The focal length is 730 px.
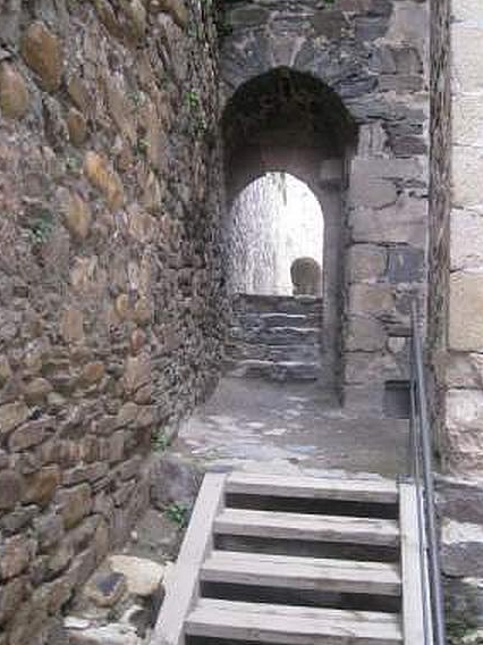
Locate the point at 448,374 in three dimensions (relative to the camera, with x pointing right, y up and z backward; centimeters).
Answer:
(87, -22, -305)

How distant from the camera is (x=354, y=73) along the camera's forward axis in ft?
18.1

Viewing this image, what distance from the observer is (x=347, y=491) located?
127 inches

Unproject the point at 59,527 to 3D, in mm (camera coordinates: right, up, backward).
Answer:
(-609, -685, -2439)

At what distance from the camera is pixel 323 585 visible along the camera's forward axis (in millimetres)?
2842

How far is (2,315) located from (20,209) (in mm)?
314

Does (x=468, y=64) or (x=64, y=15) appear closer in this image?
(x=64, y=15)

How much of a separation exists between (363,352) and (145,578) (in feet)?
10.0

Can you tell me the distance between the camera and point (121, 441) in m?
3.09

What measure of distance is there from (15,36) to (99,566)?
1924 mm

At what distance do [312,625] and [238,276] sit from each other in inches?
289

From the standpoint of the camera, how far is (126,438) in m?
3.14

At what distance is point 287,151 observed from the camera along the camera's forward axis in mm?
6646

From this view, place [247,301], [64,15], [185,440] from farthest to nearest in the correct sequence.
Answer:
[247,301] → [185,440] → [64,15]

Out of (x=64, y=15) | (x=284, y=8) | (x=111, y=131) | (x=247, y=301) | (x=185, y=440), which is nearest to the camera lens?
(x=64, y=15)

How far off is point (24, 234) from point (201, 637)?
1721 mm

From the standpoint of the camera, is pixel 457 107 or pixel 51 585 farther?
pixel 457 107

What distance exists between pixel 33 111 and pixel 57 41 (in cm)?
30

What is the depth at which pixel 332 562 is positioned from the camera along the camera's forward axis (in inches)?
116

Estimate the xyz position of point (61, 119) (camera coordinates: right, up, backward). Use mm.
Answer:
(-579, 652, -2348)

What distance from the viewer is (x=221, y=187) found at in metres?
6.19

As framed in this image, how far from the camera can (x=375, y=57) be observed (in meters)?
5.51

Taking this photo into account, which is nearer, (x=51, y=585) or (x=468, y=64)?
(x=51, y=585)
